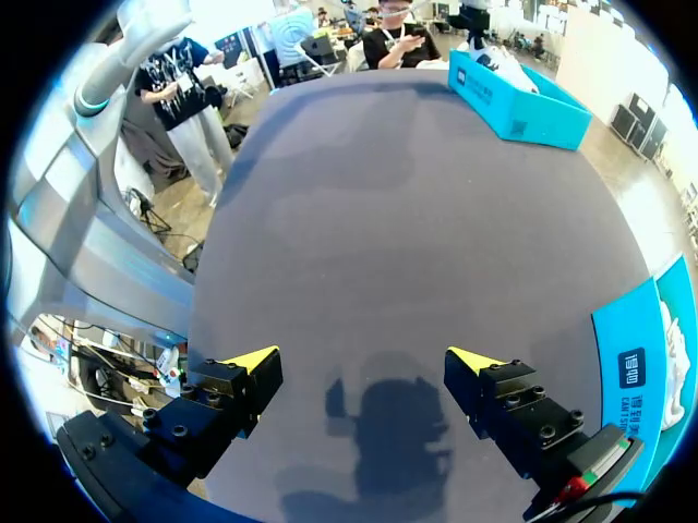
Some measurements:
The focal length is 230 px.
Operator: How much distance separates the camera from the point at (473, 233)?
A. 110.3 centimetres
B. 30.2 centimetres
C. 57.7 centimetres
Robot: B. 30.2 centimetres
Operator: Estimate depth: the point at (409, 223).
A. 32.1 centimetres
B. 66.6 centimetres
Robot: A. 32.1 centimetres
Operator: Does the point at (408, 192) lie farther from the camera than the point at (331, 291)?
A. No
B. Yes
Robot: B. Yes
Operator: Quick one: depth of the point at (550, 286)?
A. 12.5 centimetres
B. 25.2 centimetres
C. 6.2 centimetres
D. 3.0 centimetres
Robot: B. 25.2 centimetres
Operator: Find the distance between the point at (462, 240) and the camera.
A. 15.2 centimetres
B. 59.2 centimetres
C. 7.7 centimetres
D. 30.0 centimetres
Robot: D. 30.0 centimetres
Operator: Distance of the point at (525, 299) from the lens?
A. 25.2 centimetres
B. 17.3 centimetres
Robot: A. 25.2 centimetres
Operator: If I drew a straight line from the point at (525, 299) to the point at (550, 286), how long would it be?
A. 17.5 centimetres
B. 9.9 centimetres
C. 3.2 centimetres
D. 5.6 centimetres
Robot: D. 5.6 centimetres
